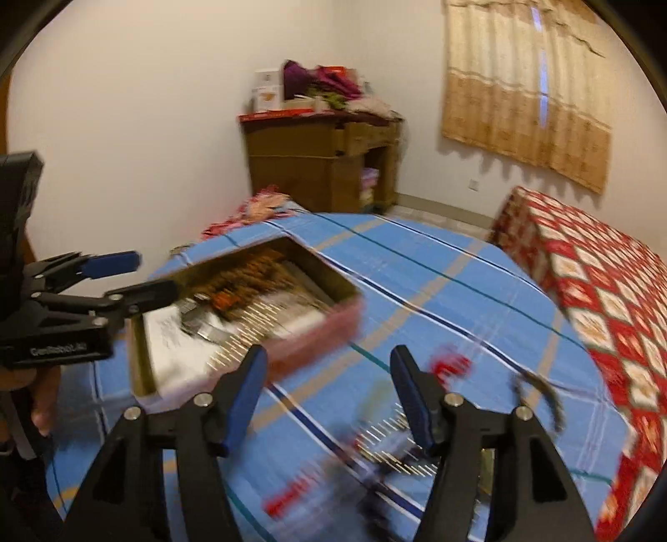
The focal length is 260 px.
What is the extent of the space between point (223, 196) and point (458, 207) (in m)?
1.835

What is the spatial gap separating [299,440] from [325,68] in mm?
1849

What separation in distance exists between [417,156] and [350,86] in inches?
35.38

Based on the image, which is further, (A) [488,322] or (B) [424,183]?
(B) [424,183]

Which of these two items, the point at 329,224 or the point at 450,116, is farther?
the point at 450,116

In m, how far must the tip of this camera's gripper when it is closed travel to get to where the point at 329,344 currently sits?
0.080

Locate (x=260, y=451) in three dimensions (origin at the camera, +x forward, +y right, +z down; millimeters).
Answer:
(145, -45, 115)

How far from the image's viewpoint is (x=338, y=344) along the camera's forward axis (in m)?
0.217

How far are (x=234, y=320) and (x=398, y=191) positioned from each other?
222.0 cm

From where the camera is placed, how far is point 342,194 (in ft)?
4.163

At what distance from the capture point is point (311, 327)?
18.4 cm

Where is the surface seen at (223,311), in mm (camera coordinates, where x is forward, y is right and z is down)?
(244, -103, 27)

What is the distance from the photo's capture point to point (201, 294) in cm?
25.8

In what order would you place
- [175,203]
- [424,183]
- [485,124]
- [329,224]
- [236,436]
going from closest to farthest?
[236,436] → [329,224] → [175,203] → [485,124] → [424,183]

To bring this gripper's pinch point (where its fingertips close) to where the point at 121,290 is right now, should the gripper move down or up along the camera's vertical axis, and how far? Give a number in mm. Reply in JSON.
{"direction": "up", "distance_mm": 33}

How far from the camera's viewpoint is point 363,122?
3.617 feet

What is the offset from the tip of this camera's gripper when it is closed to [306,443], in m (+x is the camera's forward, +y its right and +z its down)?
(0.022, -0.015, 0.073)

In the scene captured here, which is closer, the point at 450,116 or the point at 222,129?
the point at 222,129

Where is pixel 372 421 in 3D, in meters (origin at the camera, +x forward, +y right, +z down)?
(0.164, 0.033, 0.099)

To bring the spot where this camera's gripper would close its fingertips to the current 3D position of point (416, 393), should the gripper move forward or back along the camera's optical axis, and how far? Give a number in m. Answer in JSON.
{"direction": "back", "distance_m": 0.050}

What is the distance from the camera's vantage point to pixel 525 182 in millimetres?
1453

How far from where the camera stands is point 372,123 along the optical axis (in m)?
1.288

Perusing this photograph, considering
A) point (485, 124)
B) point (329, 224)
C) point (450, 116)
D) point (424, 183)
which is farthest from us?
point (424, 183)

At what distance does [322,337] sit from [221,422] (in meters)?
0.134

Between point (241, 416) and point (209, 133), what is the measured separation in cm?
136.8

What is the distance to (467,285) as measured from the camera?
0.276 meters

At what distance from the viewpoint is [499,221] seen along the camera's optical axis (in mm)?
1104
